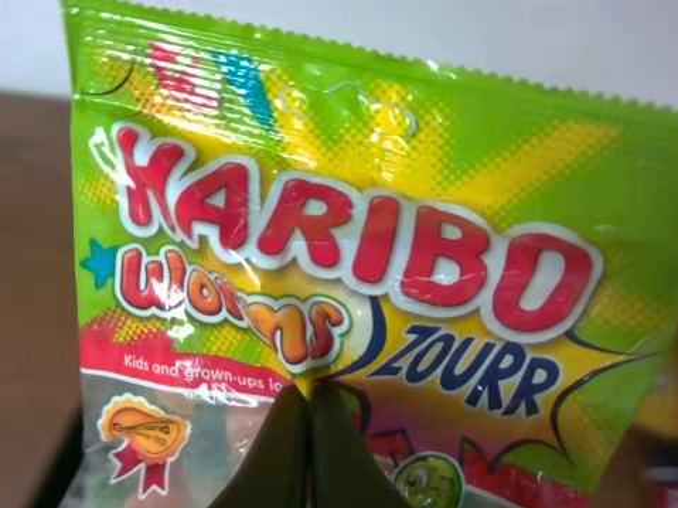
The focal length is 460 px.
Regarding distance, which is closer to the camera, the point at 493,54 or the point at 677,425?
the point at 677,425

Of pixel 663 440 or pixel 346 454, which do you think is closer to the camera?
pixel 346 454

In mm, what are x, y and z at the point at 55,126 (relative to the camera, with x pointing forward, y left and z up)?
(565, 368, 166)

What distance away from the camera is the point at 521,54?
39.6cm

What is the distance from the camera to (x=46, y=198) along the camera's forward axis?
1.632 ft

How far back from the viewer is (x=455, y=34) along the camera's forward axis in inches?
15.68

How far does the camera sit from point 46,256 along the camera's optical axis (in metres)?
0.45

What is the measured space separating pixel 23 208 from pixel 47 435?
273 mm

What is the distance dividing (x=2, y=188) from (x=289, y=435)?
610 millimetres

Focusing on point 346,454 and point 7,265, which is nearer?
point 346,454

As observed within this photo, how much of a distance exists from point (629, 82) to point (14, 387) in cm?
58.1

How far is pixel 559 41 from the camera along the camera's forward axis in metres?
0.38

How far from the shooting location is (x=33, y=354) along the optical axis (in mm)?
397

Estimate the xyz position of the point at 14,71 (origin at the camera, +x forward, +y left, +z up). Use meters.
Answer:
(0.600, 0.452, 0.255)

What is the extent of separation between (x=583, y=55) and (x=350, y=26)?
0.20 metres

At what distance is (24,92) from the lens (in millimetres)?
619

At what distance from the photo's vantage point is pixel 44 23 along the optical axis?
51.7cm
